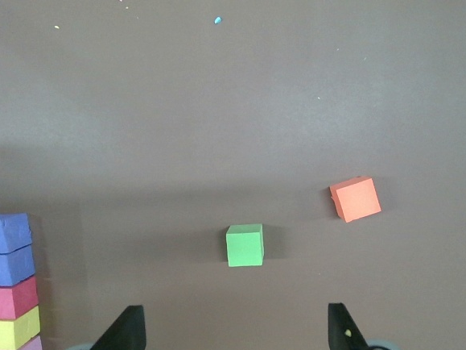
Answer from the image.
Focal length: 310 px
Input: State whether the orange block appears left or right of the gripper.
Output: The lateral correction needed for the orange block is to the right.
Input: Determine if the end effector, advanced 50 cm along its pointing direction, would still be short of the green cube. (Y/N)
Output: N
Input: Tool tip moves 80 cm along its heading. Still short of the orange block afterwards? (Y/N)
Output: N
